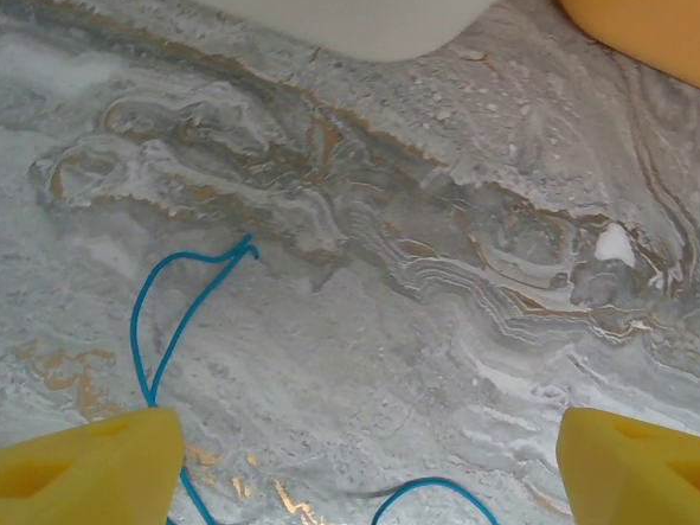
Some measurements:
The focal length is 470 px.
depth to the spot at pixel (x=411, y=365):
0.176 m.
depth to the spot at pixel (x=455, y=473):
0.178 m.
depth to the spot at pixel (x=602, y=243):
0.199 m.
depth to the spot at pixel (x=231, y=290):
0.162 m.
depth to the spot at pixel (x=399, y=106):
0.181 m.
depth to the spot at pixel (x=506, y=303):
0.187 m.
